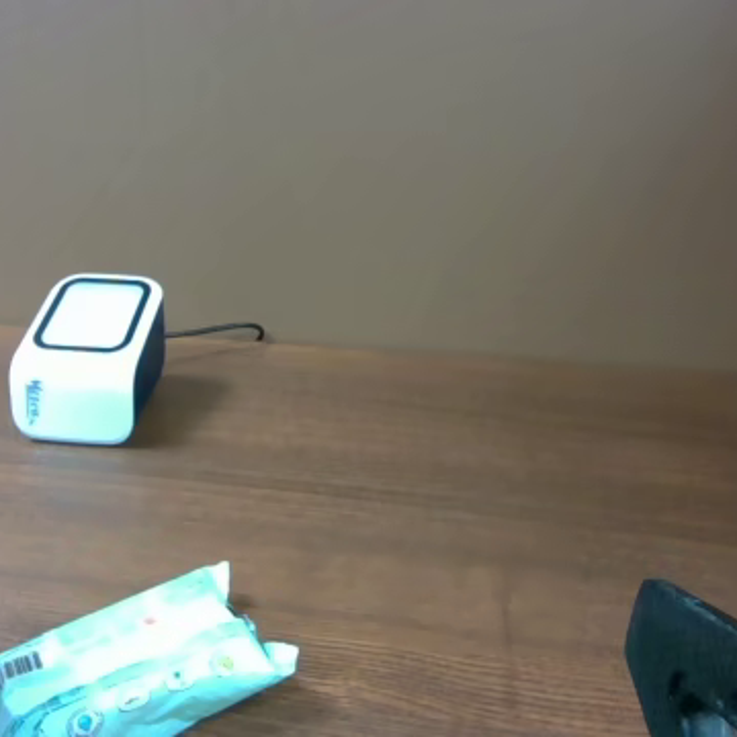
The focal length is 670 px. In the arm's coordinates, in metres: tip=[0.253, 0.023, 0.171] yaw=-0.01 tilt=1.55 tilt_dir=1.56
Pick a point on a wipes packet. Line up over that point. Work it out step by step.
Wipes packet: pixel (162, 658)
Spot straight below the gripper: below the image
Gap right in the image ≈ -0.055 m
Gap up in the image ≈ 0.117 m
Image right, in the arm's axes = (cos(yaw), sin(yaw)) = (cos(-0.01), sin(-0.01)) = (1.000, -0.010)
Image up, in the arm's axes = (-sin(yaw), cos(yaw)) = (0.010, 1.000)
Move = gap right × image right + gap up × image up = -0.055 × (1.000, -0.010) + 0.117 × (0.010, 1.000) = (-0.054, 0.118) m
New position = tip + move = (0.253, 0.023) + (-0.054, 0.118) = (0.199, 0.141) m
Distance to move = √((-0.054)² + 0.118²) = 0.130 m
Lined up already (within 0.02 m)? 0.130 ≥ 0.02, so no
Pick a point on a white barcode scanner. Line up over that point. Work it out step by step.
White barcode scanner: pixel (91, 355)
Spot straight below the gripper: below the image
Gap right in the image ≈ -0.148 m
Gap up in the image ≈ 0.341 m
Image right, in the arm's axes = (cos(yaw), sin(yaw)) = (cos(-0.01), sin(-0.01)) = (1.000, -0.010)
Image up, in the arm's axes = (-sin(yaw), cos(yaw)) = (0.010, 1.000)
Move = gap right × image right + gap up × image up = -0.148 × (1.000, -0.010) + 0.341 × (0.010, 1.000) = (-0.145, 0.342) m
New position = tip + move = (0.253, 0.023) + (-0.145, 0.342) = (0.108, 0.365) m
Distance to move = √((-0.145)² + 0.342²) = 0.371 m
Lined up already (within 0.02 m)? 0.371 ≥ 0.02, so no
